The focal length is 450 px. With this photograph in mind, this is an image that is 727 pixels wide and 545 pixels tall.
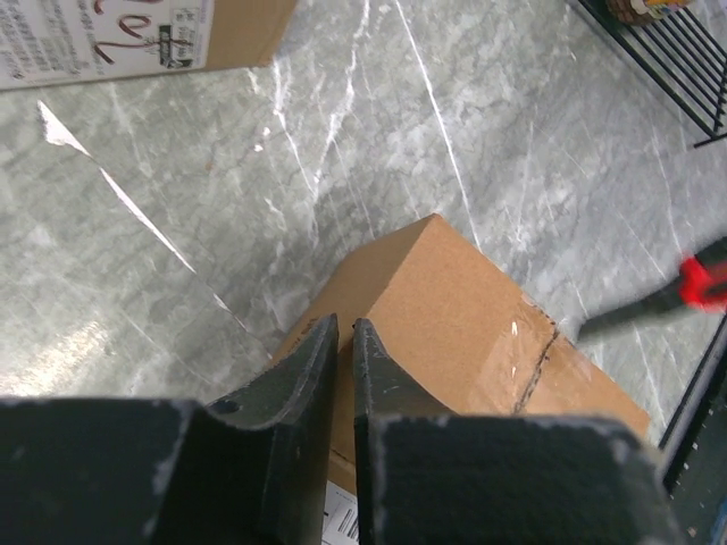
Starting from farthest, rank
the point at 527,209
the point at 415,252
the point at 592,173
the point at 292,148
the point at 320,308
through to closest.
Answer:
the point at 592,173
the point at 527,209
the point at 292,148
the point at 320,308
the point at 415,252

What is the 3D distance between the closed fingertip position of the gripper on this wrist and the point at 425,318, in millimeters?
31

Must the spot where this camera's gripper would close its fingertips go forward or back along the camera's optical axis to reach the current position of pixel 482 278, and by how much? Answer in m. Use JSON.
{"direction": "forward", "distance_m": 0.023}

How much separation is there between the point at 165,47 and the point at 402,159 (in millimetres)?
142

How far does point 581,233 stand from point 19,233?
1.153 feet

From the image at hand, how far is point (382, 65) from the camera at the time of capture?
0.915 feet

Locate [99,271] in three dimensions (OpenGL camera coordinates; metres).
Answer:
(-0.120, 0.002, -0.201)

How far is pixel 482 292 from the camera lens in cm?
17.1

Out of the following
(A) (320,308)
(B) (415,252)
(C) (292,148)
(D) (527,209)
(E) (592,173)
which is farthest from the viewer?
(E) (592,173)

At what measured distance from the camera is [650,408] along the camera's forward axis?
1.167ft

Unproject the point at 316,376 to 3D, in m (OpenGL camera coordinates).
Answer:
(-0.010, -0.022, -0.096)

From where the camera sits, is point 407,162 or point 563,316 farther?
point 563,316

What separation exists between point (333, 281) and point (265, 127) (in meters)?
0.092

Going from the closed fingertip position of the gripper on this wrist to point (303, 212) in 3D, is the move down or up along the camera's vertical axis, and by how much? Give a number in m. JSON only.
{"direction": "up", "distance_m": 0.052}

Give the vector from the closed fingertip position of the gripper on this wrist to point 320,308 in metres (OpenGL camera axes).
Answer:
(-0.014, 0.002, -0.067)

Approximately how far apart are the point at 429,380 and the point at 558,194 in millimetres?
237

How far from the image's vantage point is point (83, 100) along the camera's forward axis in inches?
8.09

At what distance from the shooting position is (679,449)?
371mm

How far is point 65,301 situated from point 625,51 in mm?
466

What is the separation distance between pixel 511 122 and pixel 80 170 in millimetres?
274

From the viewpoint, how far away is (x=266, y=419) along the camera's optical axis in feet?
0.227

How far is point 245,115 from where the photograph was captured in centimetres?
23.8

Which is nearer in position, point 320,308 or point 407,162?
point 320,308

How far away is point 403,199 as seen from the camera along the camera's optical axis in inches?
10.82

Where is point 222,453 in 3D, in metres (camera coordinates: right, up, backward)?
(-0.012, -0.015, -0.037)

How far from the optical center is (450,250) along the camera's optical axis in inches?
6.64

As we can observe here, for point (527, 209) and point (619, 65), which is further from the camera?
point (619, 65)
